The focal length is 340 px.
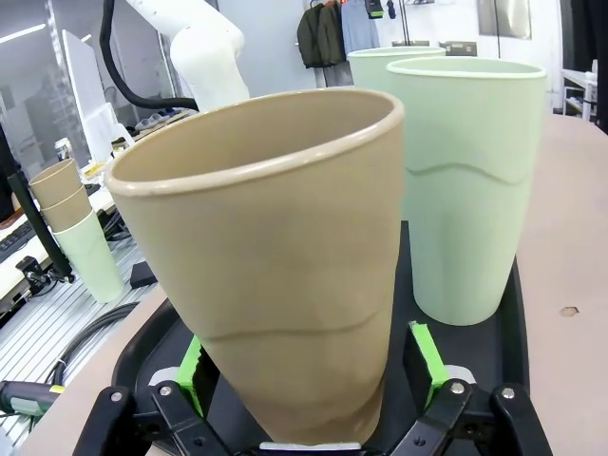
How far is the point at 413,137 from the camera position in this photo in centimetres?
15.4

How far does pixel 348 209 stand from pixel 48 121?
3.271 metres

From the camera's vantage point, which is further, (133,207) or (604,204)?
(604,204)

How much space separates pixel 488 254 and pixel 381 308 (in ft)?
0.353

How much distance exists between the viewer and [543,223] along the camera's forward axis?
0.937 ft

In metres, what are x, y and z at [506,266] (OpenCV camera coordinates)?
(0.120, 0.018, 0.185)

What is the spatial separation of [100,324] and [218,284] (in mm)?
517

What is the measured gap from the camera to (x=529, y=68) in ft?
0.476

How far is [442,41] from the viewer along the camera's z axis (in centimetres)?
309.2

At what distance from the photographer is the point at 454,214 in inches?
6.40

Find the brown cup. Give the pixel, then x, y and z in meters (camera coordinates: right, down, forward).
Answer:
[276,275], at (-0.007, 0.009, 0.078)

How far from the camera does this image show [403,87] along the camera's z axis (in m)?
0.144

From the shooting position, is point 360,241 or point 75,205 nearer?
point 360,241

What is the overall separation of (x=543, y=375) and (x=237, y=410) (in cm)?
18.7

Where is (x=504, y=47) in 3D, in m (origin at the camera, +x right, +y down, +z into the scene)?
(2.105, -2.027, 2.878)

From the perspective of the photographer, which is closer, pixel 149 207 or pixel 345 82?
pixel 149 207

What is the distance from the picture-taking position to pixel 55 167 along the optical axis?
1.514 feet

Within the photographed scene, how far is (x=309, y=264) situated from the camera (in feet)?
0.247
